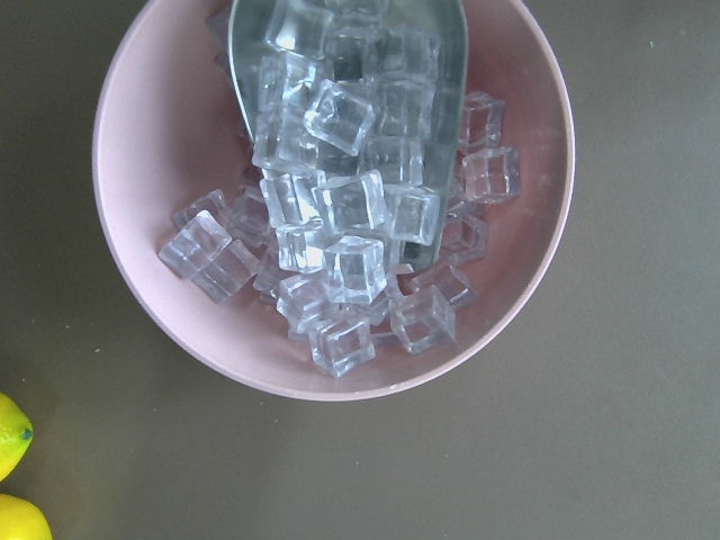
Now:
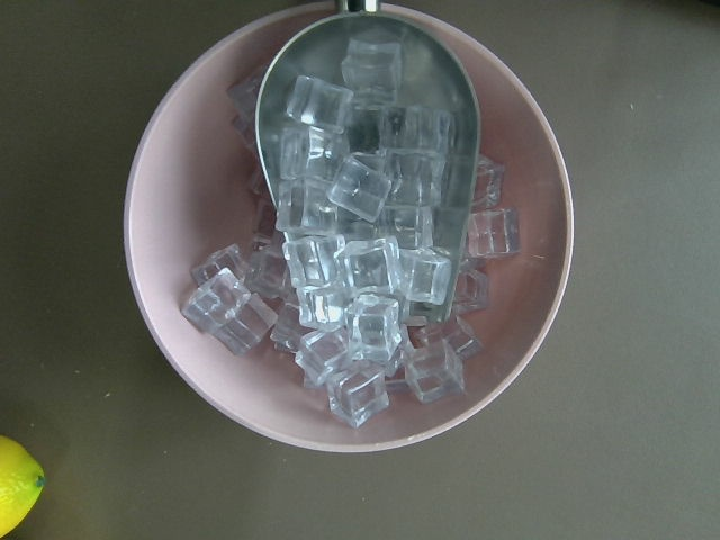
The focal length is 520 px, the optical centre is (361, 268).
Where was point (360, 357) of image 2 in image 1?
[341, 301]
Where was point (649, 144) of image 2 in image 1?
[670, 85]
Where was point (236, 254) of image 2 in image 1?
[220, 200]
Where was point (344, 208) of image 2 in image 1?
[325, 141]
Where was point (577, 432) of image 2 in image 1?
[586, 398]
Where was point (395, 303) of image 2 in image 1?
[378, 242]
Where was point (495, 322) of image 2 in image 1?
[492, 271]
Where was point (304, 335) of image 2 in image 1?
[284, 280]
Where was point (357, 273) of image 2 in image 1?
[338, 211]
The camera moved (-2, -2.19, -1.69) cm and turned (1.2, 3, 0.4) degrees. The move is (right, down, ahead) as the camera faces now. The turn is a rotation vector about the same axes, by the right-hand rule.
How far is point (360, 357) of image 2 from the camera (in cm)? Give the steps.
In image 1: (341, 301)
Lens distortion: small
Without the rotation = (341, 301) rotated by (-1.2, -3, -0.4) degrees = (314, 312)
Disparity in x = 314 - 360 = -46 px
Pixels from centre = 314 - 361 = -47 px
Depth = (focal length * move right - pixels from centre * move ahead) / disparity = (520 * (-2) - (-47) * (-1.69)) / (-46) = (-1040 - 79.43) / (-46) = -1119.43 / (-46) = 24.3 cm
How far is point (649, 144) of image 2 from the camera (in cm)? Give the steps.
In image 1: (670, 85)
Lens distortion: small
Without the rotation = (670, 85) rotated by (-1.2, -3, -0.4) degrees = (631, 100)
Disparity in y = 100 - 144 = -44 px
Pixels from centre = 100 - 268 = -168 px
Depth = (focal length * move down - pixels from centre * move ahead) / disparity = (520 * (-2.19) - (-168) * (-1.69)) / (-44) = (-1138.8 - 283.92) / (-44) = -1422.72 / (-44) = 32.3 cm
